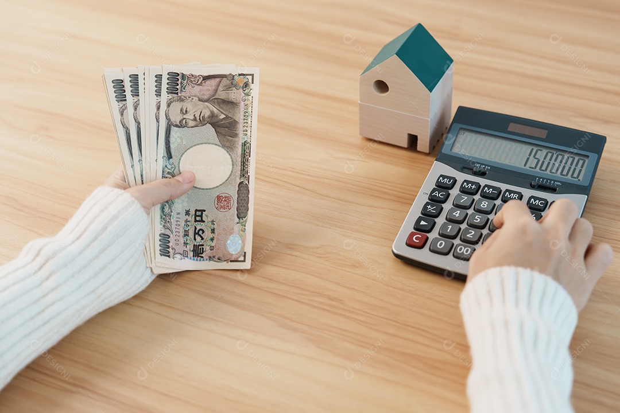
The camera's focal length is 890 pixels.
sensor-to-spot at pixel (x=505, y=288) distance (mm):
629
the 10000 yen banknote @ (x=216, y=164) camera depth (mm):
736
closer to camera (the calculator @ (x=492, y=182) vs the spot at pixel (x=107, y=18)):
calculator @ (x=492, y=182)
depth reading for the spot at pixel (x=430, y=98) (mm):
766
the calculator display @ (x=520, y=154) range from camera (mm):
749
